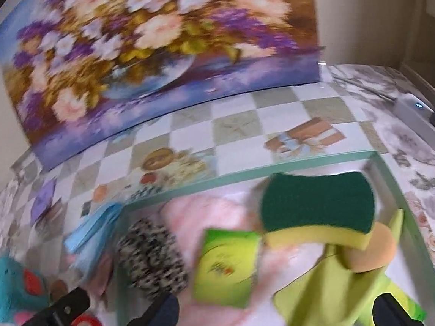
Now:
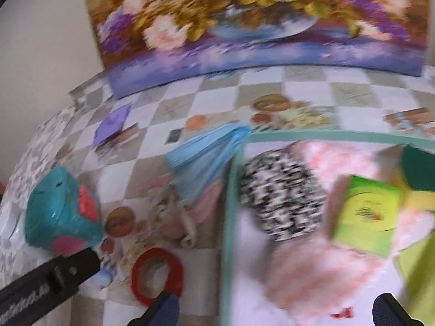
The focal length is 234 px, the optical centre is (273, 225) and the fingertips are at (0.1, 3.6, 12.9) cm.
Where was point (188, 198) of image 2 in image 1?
[87, 275]
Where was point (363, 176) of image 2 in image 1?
[221, 226]
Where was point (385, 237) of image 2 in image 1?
[242, 288]
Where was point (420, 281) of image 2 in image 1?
[301, 320]
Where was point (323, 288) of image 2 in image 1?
out of view
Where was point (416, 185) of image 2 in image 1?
[274, 225]
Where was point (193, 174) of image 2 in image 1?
[87, 254]
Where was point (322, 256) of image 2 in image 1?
[185, 314]
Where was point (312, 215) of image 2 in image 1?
[178, 275]
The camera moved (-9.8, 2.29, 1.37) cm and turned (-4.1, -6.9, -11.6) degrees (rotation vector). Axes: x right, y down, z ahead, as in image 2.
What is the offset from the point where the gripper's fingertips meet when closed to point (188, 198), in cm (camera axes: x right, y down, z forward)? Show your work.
Same point in image 1: (87, 275)
Lens distortion: too large to triangulate
Depth by eye ~ 17.3 cm
Right of the camera ~ -6.6 cm
Down from the camera ~ -2.1 cm
From the fingertips = (right, down, depth) - fingertips = (-6.6, -2.1, 17.3) - (0.1, 3.6, 12.9) = (-6.7, -5.7, 4.4) cm
Is that point where the fingertips would close? no
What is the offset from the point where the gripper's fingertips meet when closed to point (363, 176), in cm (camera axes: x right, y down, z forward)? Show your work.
Same point in image 1: (221, 226)
Lens distortion: small
Corrected for the turn = (221, 226) rotated by (4.1, 6.9, 11.6) degrees = (252, 202)
Parallax in x = 252 - 363 = -111 px
Pixels from centre = 252 - 273 = -21 px
Depth = (focal length * move right - pixels from centre * move ahead) / parallax = (234 * (-9.8) - (-21) * 1.37) / (-111) = (-2293.2 - (-28.77)) / (-111) = -2264.43 / (-111) = 20.4 cm
Right of the camera ~ 8.4 cm
Down from the camera ~ -4.6 cm
From the fingertips = (right, down, depth) - fingertips = (8.4, -4.6, 20.4) - (0.1, 3.6, 12.9) = (8.3, -8.2, 7.5) cm
Is that point where the fingertips would close? no
